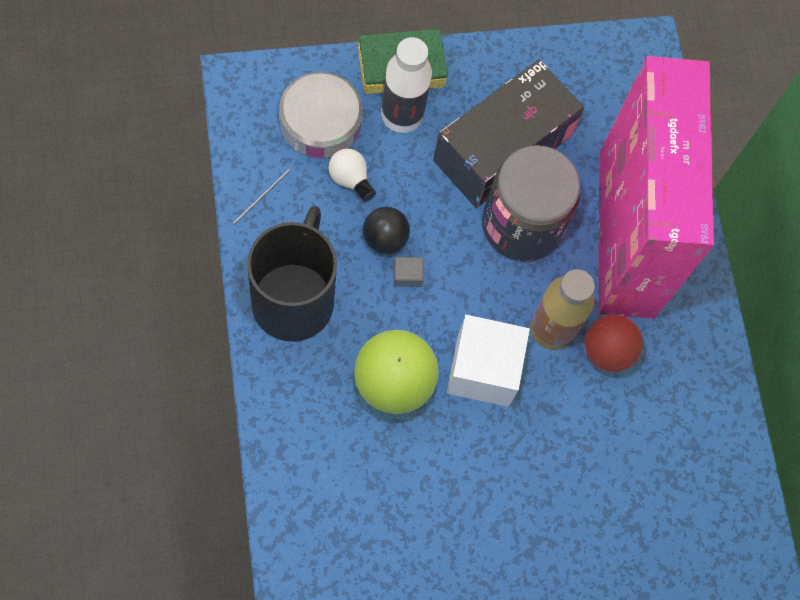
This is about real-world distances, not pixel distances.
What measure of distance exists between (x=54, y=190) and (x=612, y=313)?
43.58 inches

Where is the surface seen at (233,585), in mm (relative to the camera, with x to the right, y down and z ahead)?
(-242, 414, 1949)

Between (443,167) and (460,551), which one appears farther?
(443,167)

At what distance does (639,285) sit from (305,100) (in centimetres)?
38.7

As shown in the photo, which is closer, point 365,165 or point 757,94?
point 365,165

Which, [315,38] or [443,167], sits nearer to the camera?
[443,167]

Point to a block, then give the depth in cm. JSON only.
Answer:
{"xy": [488, 360], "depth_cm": 126.3}

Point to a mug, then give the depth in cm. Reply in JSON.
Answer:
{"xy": [293, 277], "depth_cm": 133.8}

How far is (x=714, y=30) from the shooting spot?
7.586 ft

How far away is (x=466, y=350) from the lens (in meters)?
1.265

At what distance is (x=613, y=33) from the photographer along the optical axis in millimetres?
1461

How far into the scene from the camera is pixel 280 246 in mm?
1288

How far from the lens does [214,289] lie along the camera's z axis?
2094 mm

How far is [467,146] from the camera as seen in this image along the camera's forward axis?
1329 millimetres

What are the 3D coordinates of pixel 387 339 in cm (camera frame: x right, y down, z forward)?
(-1.2, 3.7, 125.8)

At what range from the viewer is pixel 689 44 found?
2.300 m

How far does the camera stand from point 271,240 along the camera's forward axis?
1263 millimetres

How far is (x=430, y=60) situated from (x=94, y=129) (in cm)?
92.8

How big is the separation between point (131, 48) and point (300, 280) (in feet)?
3.371
